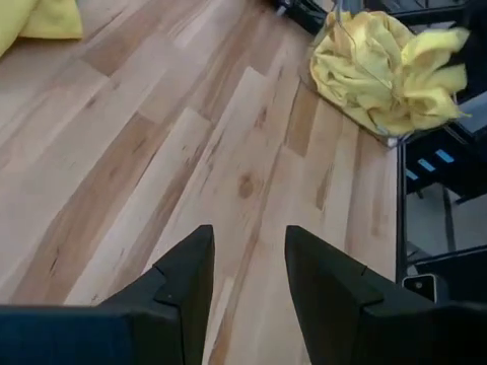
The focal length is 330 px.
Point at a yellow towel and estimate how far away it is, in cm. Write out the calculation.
Position in the image: (379, 76)
Opposite edges: (310, 59), (460, 89)
Apparent size = sqrt((460 - 310)**2 + (89 - 59)**2) = 153 px
Physical size ~ 22.6 cm
Distance from the camera = focal length * physical size / apparent size = 330 * 22.6 / 153 = 48.7 cm
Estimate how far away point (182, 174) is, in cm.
35.9
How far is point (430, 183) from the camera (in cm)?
80.5
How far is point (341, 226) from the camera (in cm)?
44.5
